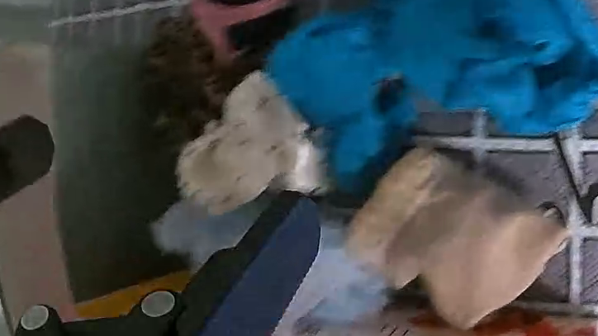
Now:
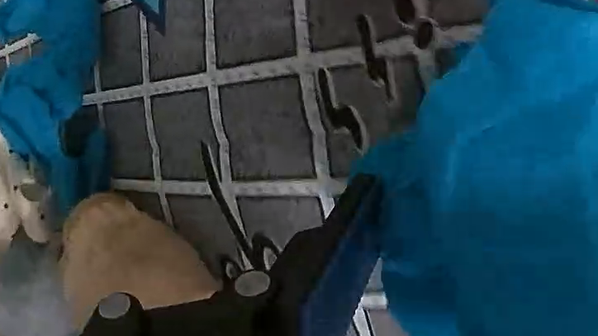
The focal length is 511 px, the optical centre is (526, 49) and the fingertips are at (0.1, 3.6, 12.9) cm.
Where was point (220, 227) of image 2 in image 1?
[553, 178]
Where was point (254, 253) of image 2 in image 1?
[586, 199]
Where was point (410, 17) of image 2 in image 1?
out of view
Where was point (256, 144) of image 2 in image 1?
out of view
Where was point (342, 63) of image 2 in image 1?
out of view
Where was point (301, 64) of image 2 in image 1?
out of view
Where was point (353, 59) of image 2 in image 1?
out of view
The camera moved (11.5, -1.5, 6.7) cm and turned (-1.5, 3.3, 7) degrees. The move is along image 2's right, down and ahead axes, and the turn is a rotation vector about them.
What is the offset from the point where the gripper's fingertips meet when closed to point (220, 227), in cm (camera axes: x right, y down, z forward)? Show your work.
In image 1: (553, 178)
Lens distortion: too large to triangulate
Estimated depth ≈ 15.2 cm
Right of the camera ≈ -11.0 cm
Down from the camera ≈ 6.4 cm
Offset = (right, down, depth) − fingertips = (-11.0, 6.4, 15.2) − (0.1, 3.6, 12.9) = (-11.1, 2.8, 2.3) cm
If I closed now, would that point be between the fingertips? no
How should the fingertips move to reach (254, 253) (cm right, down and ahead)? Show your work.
In image 1: (586, 199)
Lens distortion: too large to triangulate
Estimated depth ≈ 14.9 cm
Right of the camera ≈ -9.5 cm
Down from the camera ≈ 7.1 cm
Offset = (right, down, depth) − fingertips = (-9.5, 7.1, 14.9) − (0.1, 3.6, 12.9) = (-9.6, 3.5, 2.0) cm
If I closed now, would that point be between the fingertips? no
